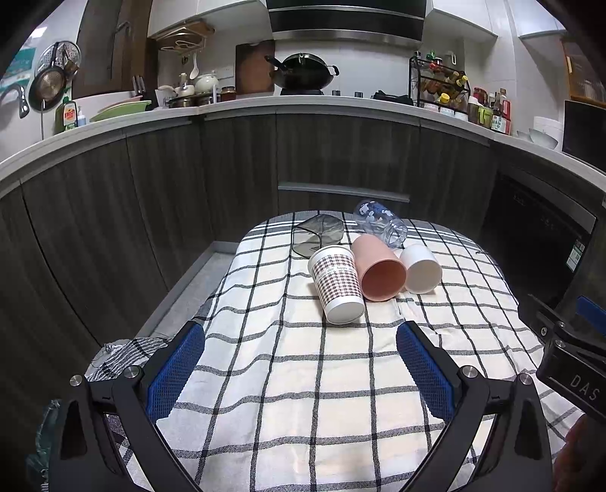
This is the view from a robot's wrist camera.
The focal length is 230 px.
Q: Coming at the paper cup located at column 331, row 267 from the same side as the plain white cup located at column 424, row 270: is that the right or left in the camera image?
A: right
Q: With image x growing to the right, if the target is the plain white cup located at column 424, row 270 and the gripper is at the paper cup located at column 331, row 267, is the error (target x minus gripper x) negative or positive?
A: positive
